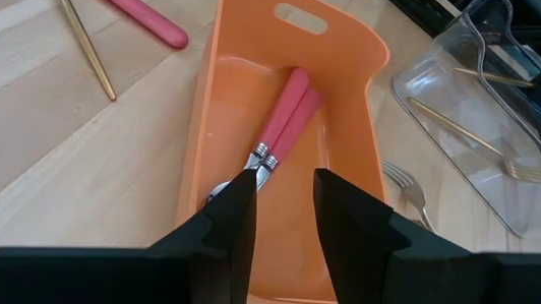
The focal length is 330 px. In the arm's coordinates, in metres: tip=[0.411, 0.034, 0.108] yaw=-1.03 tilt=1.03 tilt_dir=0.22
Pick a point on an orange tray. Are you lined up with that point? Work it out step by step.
Orange tray: at (229, 59)
Going straight down, the gripper lands at: (181, 253)
Gap right in the image ≈ 0.018 m
Gap up in the image ≈ 0.157 m
Image right, in the arm's axes = (cos(yaw), sin(yaw)) = (cos(-1.03), sin(-1.03)) = (0.515, -0.857)
Image up, in the arm's axes = (-sin(yaw), cos(yaw)) = (0.857, 0.515)
Move = gap right × image right + gap up × image up = 0.018 × (0.515, -0.857) + 0.157 × (0.857, 0.515) = (0.144, 0.065) m
New position = tip + move = (0.411, 0.034) + (0.144, 0.065) = (0.555, 0.099) m
Distance to move = √(0.144² + 0.065²) = 0.158 m
Lined up (within 0.02 m)? 0.158 ≥ 0.02, so no
